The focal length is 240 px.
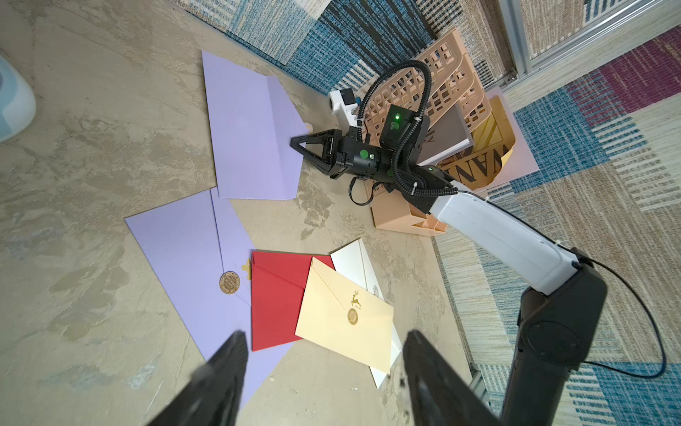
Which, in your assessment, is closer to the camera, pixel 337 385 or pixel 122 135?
pixel 122 135

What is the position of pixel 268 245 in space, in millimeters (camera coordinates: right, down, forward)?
(-87, 51, 338)

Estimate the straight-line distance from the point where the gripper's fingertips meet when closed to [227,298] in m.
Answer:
0.22

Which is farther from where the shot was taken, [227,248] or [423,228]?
[423,228]

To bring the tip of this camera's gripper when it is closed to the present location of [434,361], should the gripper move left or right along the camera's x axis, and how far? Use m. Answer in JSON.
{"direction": "right", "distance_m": 0.035}

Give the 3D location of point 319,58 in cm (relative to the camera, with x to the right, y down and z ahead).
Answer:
(-2.2, -30.4, 52.3)

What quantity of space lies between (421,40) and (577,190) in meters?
0.51

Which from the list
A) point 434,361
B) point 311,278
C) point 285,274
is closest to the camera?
point 434,361

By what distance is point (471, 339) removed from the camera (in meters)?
0.72

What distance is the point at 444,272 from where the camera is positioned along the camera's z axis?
785 mm

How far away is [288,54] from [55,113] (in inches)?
15.28

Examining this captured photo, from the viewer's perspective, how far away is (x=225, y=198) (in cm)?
31.5

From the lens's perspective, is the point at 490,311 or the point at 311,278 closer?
the point at 311,278

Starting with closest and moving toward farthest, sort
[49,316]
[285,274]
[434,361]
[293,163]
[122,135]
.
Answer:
[434,361], [49,316], [122,135], [285,274], [293,163]

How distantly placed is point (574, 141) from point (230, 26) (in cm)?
82.4

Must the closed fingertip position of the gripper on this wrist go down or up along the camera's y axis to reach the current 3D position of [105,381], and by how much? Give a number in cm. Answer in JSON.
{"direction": "down", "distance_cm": 8.3}

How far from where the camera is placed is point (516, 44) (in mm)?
562

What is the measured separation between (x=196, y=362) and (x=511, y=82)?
36.38 inches

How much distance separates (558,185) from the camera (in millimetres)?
610

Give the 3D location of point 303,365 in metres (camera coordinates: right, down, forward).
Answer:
(-0.034, 0.197, 0.316)

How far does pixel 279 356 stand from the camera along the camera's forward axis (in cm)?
29.8

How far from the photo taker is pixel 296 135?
43.3cm

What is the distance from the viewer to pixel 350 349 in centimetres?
37.9

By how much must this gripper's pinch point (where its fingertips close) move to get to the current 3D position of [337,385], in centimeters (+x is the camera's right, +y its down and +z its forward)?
(1.1, 19.0, 24.7)

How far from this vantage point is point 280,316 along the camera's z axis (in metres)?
0.31

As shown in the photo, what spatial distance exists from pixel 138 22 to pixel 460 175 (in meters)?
0.73

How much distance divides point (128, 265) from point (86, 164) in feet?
0.33
